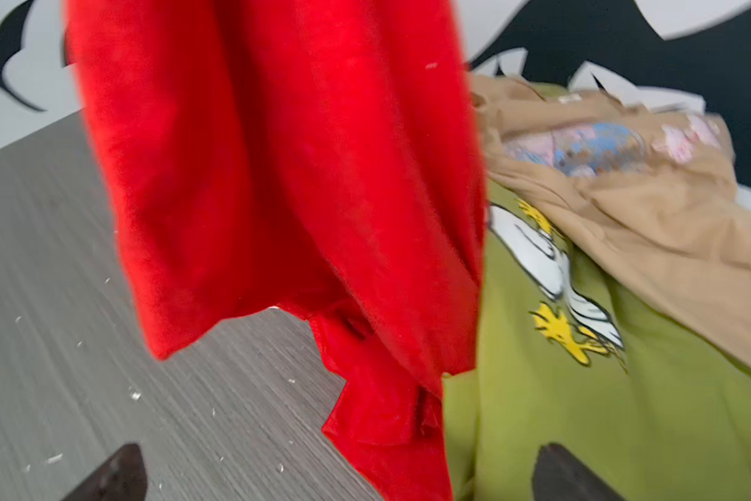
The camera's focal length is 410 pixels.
With columns numbered from the right edge, is the column shift that would bring the beige garment at (721,265) to the centre negative or positive? Answer: Positive.
Suppose another picture is butted against this photo's left edge. Is the beige garment at (721,265) nearer that shared border than the opposite edge? Answer: No.
